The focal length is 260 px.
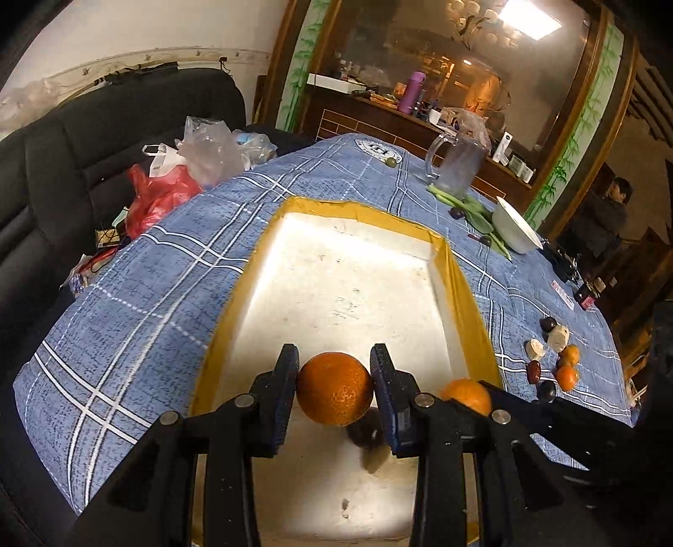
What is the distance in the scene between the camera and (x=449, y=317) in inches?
9.30

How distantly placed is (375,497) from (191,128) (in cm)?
78.1

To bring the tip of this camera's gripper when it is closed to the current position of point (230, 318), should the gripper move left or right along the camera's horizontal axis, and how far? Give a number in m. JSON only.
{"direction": "left", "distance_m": 0.066}

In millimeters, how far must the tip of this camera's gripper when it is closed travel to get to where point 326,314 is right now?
81

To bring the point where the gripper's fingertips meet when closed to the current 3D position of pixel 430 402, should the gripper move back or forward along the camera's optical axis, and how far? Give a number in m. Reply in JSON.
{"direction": "back", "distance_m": 0.055}

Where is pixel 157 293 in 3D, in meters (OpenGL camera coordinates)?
(-0.133, -0.008, -0.161)

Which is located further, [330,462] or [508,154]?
[508,154]

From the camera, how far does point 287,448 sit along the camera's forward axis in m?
0.131

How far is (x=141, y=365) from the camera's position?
0.397ft

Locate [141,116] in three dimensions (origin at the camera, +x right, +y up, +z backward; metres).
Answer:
(-0.647, 0.557, -0.543)

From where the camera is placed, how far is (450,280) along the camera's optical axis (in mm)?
249

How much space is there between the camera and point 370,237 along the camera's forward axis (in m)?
0.287

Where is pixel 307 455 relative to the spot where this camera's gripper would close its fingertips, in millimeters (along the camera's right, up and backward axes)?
(-17, -69, 0)

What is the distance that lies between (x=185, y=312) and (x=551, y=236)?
1.558 meters

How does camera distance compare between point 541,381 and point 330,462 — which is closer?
point 330,462

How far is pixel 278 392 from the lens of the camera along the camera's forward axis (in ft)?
0.280

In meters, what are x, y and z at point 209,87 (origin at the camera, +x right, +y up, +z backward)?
(-0.527, 0.820, -0.752)

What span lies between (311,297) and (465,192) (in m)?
0.462

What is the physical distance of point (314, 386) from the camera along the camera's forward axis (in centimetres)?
10.3

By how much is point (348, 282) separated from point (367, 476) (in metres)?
0.168

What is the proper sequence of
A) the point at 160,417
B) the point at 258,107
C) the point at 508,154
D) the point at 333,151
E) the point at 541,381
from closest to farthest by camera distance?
1. the point at 160,417
2. the point at 541,381
3. the point at 333,151
4. the point at 508,154
5. the point at 258,107

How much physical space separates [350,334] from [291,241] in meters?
0.113

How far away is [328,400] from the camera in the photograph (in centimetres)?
9.8

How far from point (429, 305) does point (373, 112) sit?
3.563 ft

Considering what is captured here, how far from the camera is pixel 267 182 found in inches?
12.17

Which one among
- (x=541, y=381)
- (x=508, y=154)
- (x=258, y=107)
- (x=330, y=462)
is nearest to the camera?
(x=330, y=462)

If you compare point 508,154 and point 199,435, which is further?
point 508,154
